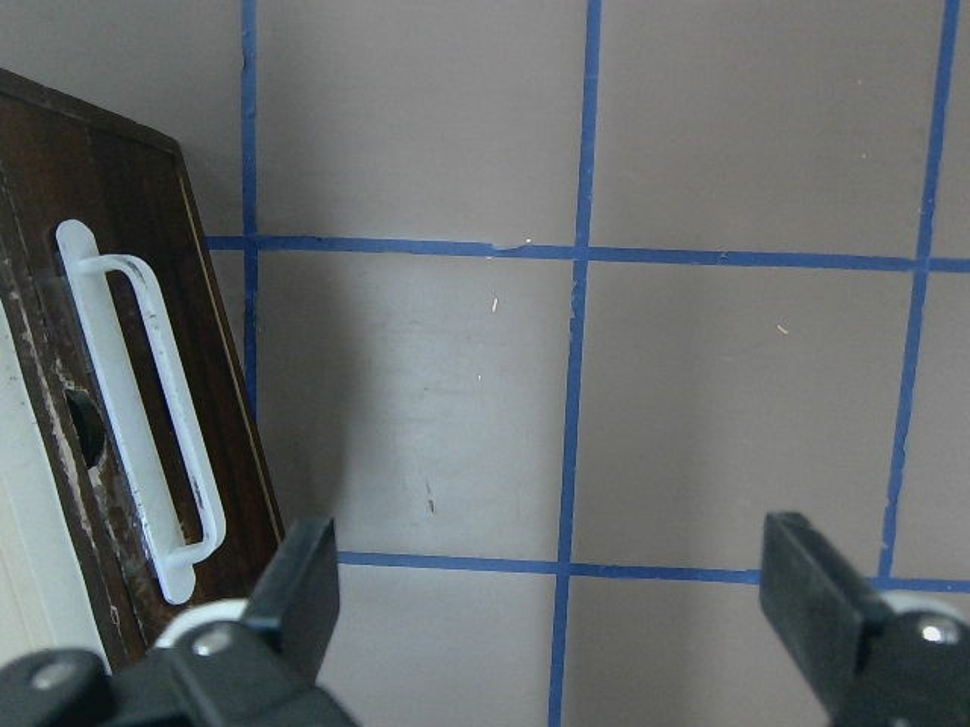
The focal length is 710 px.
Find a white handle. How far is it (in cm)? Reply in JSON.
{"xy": [85, 265], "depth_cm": 34.7}
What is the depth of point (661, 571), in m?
0.531
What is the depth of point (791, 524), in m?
0.135
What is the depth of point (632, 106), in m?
0.485
